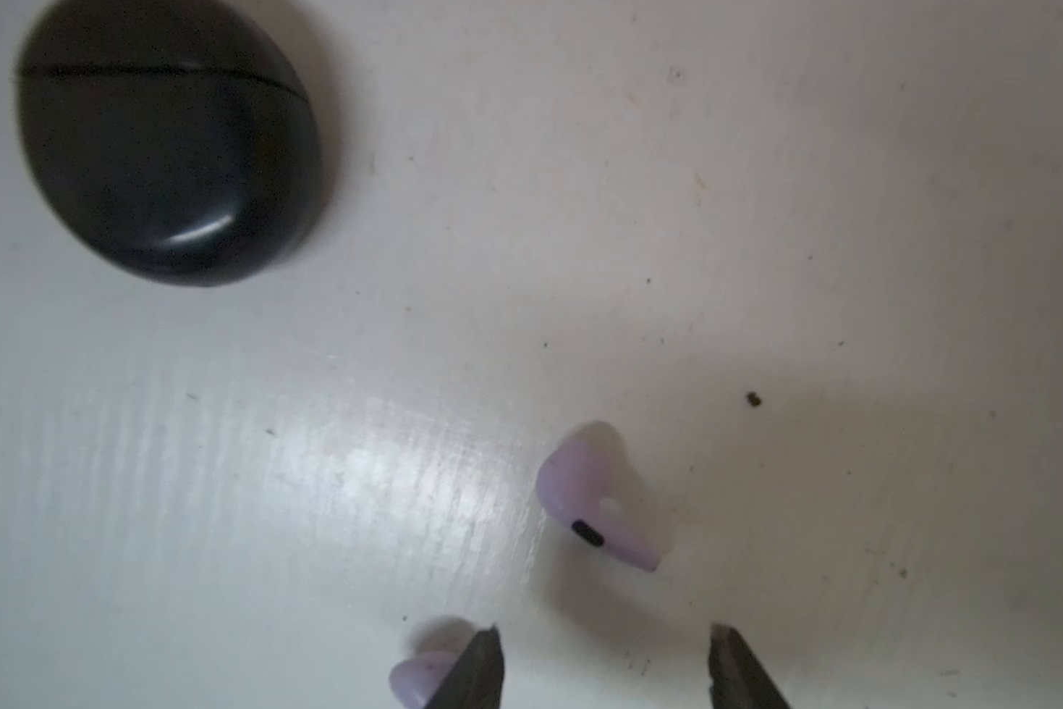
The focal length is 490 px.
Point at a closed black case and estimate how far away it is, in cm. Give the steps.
Location: (166, 132)
Edges: (61, 222), (269, 37)
Apparent size = sqrt((269 - 61)**2 + (222 - 37)**2) = 278 px
Actual size ~ 4.7 cm
Distance = focal length * actual size / apparent size = 490 * 4.7 / 278 = 8.3 cm
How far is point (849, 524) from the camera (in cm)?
11.0
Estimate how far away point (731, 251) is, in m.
0.102
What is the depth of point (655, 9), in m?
0.095
